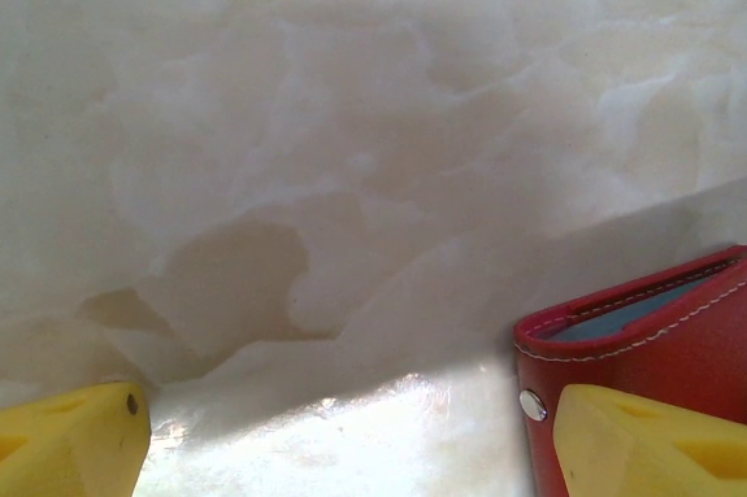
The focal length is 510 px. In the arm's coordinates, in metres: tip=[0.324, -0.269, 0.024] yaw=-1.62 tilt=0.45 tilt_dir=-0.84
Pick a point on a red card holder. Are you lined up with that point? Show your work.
Red card holder: at (698, 353)
Going straight down, the gripper lands at: (334, 382)
Gap right in the image ~ 0.070 m
Gap up in the image ~ 0.005 m
Image right, in the arm's axes = (cos(yaw), sin(yaw)) = (cos(-1.62), sin(-1.62)) = (-0.049, -0.999)
Image up, in the arm's axes = (-sin(yaw), cos(yaw)) = (0.999, -0.049)
Move = gap right * image right + gap up * image up = 0.070 * (-0.049, -0.999) + 0.005 * (0.999, -0.049) = (0.002, -0.070) m
Goal = tip + move = (0.324, -0.269) + (0.002, -0.070) = (0.326, -0.339) m
Distance to move = sqrt(0.002**2 + (-0.070)**2) = 0.070 m
Lined up (within 0.02 m)? 0.070 >= 0.02, so no
